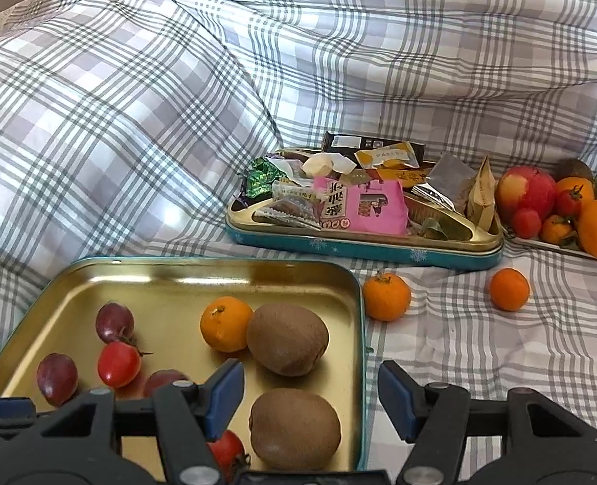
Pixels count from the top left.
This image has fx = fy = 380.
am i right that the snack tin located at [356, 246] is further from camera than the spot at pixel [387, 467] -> Yep
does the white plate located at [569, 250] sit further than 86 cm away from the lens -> Nope
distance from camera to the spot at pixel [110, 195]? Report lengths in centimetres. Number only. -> 37.0
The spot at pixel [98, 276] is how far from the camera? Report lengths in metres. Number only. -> 0.368
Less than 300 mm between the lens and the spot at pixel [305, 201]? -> Nope
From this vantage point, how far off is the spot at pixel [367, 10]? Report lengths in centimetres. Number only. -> 42.6
